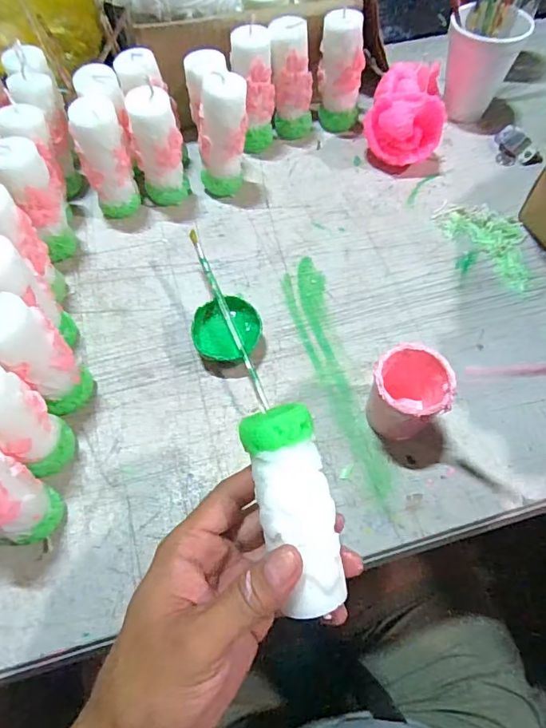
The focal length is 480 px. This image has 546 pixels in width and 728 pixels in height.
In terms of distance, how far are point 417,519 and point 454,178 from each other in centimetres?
35.4

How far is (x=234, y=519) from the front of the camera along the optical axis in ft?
0.894

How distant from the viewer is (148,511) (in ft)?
1.094

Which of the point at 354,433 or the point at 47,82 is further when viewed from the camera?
the point at 47,82

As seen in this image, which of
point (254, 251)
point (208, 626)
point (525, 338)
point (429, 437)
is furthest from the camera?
point (254, 251)

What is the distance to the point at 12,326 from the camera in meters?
0.288

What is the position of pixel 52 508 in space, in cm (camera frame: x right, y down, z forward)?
(-14.6, 9.5, 31.6)

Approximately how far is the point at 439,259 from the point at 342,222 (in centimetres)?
9.8

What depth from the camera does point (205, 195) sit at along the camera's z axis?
19.13 inches

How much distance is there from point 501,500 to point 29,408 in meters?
0.321

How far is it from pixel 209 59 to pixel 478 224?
0.286m

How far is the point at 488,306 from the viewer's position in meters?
0.410

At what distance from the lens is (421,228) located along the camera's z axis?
1.503 ft

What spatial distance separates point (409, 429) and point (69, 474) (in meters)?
0.250

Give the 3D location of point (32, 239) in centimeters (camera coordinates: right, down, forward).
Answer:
(-18.4, -9.5, 36.5)

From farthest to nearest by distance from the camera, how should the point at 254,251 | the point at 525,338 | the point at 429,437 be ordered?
the point at 254,251 > the point at 525,338 > the point at 429,437

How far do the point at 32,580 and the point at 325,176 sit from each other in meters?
0.441

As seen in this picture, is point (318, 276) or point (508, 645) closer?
point (318, 276)

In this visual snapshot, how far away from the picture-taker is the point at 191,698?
0.708 ft

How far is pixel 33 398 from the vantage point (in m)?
0.297

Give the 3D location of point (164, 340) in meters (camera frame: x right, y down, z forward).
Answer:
(-0.090, -0.020, 0.399)

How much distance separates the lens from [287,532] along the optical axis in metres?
0.244

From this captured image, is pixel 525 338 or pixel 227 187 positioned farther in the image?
pixel 227 187
